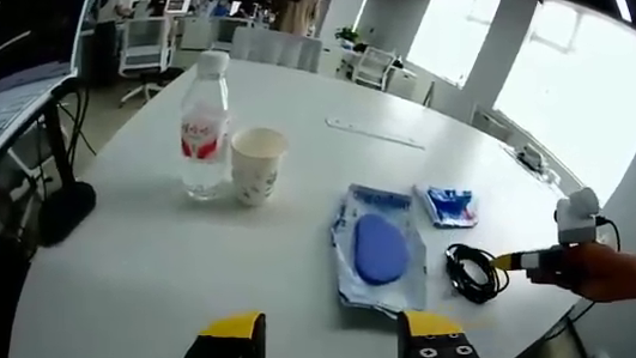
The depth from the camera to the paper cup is 27.9 cm.
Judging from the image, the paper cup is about 9.4 cm long.
